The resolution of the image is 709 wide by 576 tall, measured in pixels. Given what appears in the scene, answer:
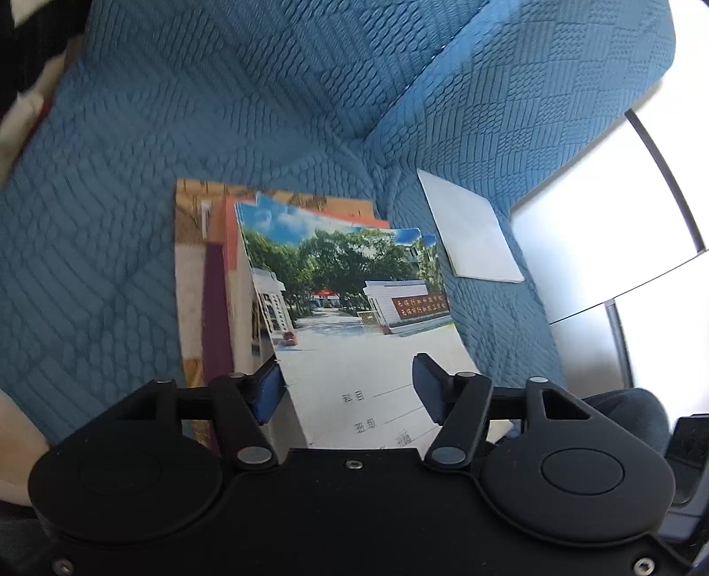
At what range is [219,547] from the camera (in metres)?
0.034

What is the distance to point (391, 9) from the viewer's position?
0.786 ft

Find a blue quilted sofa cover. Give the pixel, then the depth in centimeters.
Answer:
(221,110), 27.2 centimeters

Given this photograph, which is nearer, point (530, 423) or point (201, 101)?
point (530, 423)

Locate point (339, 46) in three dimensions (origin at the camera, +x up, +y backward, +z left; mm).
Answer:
(236, -274, 13)

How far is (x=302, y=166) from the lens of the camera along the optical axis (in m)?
0.304

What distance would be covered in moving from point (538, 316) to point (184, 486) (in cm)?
56.4

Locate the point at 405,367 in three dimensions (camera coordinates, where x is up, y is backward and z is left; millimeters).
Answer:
(-58, -213, -35)

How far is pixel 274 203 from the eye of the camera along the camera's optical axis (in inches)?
8.11

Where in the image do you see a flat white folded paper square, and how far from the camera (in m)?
[472,239], 0.450 m

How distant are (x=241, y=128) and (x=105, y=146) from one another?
0.134 metres

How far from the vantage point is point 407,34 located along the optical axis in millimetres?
265

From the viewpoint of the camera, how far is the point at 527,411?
7.3 centimetres

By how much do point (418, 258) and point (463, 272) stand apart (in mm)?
151

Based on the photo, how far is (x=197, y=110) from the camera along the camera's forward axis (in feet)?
0.840

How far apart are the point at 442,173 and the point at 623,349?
490 mm

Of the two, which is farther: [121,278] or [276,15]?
[276,15]

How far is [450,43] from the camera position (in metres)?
0.273

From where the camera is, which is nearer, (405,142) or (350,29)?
(350,29)
